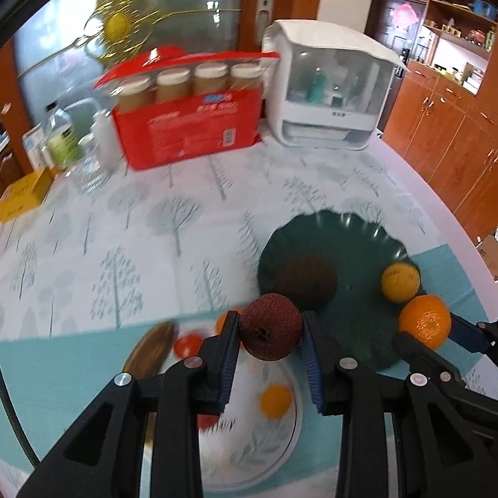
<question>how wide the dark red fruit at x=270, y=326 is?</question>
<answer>3.0 centimeters</answer>
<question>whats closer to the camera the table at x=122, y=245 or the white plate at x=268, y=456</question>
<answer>the white plate</answer>
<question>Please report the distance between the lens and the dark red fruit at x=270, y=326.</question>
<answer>10.2 centimeters</answer>
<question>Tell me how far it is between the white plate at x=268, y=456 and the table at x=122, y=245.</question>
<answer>34.1 centimeters</answer>
